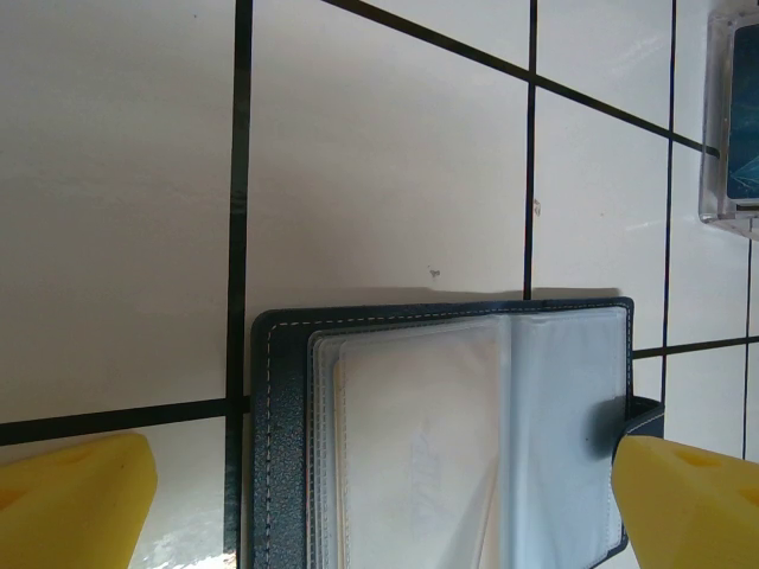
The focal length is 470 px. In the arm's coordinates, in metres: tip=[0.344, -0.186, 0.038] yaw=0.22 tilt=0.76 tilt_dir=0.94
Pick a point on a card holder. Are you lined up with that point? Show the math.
Card holder: at (285, 451)
Where the gripper would land, going straight down: (336, 434)
Gap right in the picture ≈ -0.012 m
Gap up in the picture ≈ -0.002 m
Picture right, in the arm's axes = (cos(yaw), sin(yaw)) = (cos(0.22), sin(0.22)) = (0.976, 0.218)
Picture up, in the arm's axes = (-sin(yaw), cos(yaw)) = (-0.218, 0.976)
Move = gap right × picture right + gap up × picture up = -0.012 × (0.976, 0.218) + (-0.002) × (-0.218, 0.976) = (-0.011, -0.005) m
New position = tip + move = (0.344, -0.186) + (-0.011, -0.005) = (0.333, -0.191) m
Distance to move = √((-0.011)² + (-0.005)²) = 0.012 m
Lined up (within 0.02 m)? 0.012 < 0.02, so yes
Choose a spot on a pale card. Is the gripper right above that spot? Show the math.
Pale card: at (415, 451)
Where the gripper would land, going straight down: (336, 434)
Gap right in the picture ≈ 0.024 m
Gap up in the picture ≈ -0.008 m
Picture right, in the arm's axes = (cos(yaw), sin(yaw)) = (cos(0.22), sin(0.22)) = (0.976, 0.218)
Picture up, in the arm's axes = (-sin(yaw), cos(yaw)) = (-0.218, 0.976)
Move = gap right × picture right + gap up × picture up = 0.024 × (0.976, 0.218) + (-0.008) × (-0.218, 0.976) = (0.025, -0.003) m
New position = tip + move = (0.344, -0.186) + (0.025, -0.003) = (0.369, -0.189) m
Distance to move = √(0.025² + (-0.003)²) = 0.025 m
Lined up (within 0.02 m)? 0.025 ≥ 0.02, so no
